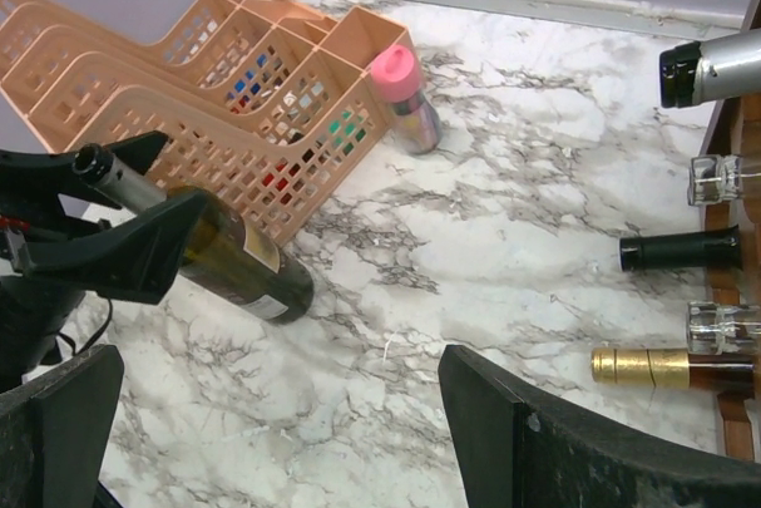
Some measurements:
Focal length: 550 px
Input: If you had to nudge the wine bottle at pixel column 668, row 368 into the gripper's reach, which direction, left or right, in the camera frame would you nudge it?
Output: left
Input: Suppose the wine bottle at pixel column 668, row 368 gets nudged to the right in the picture; would it end up more centred?
Output: no
